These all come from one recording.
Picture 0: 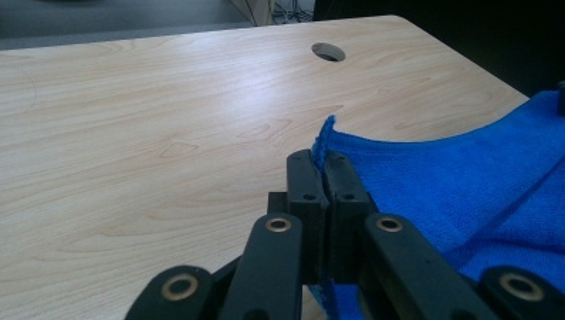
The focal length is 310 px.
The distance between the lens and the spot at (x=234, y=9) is 1773 mm.
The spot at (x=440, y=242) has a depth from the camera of 175 mm.
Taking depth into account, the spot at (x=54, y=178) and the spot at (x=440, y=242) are 260 mm apart.
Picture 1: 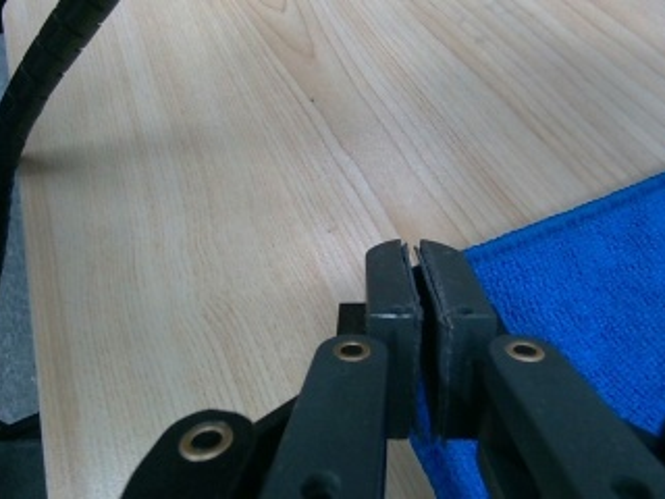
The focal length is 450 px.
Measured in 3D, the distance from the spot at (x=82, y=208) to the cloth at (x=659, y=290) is 199 mm.
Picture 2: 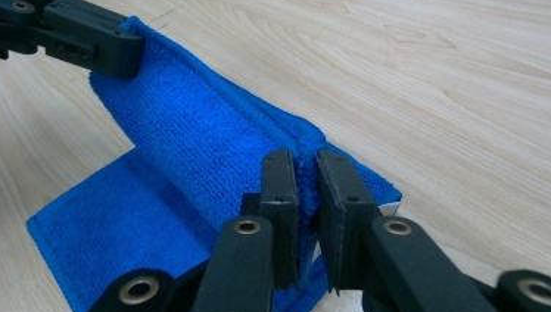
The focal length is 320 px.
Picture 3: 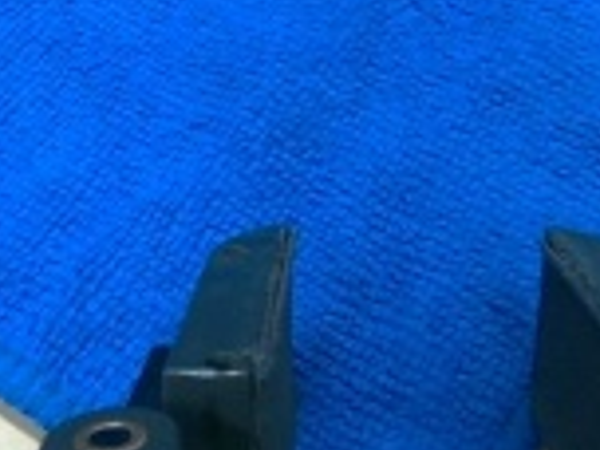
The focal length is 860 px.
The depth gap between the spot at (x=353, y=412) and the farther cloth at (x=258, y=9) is 32 mm.
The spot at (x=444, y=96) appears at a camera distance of 135 mm.
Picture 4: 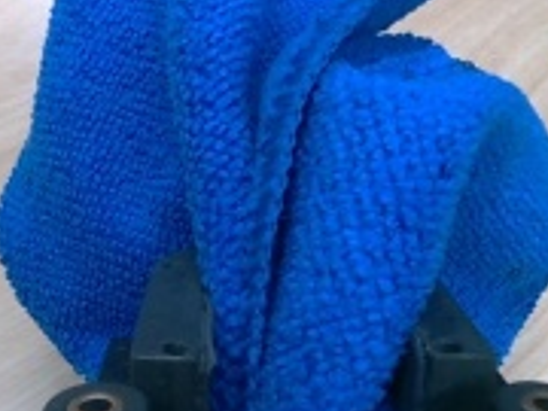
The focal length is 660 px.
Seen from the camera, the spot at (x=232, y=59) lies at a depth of 93 mm.
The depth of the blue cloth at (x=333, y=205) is 86 mm.
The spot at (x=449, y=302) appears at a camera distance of 92 mm.
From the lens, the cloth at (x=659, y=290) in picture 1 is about 128 mm away.
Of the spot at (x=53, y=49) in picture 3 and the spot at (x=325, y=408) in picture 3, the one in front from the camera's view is the spot at (x=325, y=408) in picture 3.
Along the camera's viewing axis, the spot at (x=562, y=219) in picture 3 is 125 mm out.
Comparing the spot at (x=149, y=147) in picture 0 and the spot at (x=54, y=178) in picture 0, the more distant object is the spot at (x=149, y=147) in picture 0.
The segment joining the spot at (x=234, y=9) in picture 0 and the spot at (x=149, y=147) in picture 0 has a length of 1752 mm.
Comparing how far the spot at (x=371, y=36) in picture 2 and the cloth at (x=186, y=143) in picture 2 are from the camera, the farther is the spot at (x=371, y=36) in picture 2.
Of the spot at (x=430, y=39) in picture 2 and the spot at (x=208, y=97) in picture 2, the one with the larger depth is the spot at (x=430, y=39) in picture 2.
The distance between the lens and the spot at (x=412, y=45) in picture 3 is 140 mm.
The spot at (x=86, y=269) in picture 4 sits 120 mm from the camera.
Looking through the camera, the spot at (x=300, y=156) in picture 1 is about 175 mm away.
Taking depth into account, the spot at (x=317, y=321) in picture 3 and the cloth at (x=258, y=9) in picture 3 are 57 mm apart.
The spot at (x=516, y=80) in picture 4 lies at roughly 238 mm from the camera.
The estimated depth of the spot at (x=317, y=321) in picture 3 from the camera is 120 mm.
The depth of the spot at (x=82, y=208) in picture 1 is 175 mm.
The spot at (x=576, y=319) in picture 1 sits 128 mm from the camera.
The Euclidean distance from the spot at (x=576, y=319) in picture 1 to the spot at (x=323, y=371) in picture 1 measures 97 mm.
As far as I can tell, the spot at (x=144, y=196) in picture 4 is 114 mm from the camera.
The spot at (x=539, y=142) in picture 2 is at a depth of 185 mm.
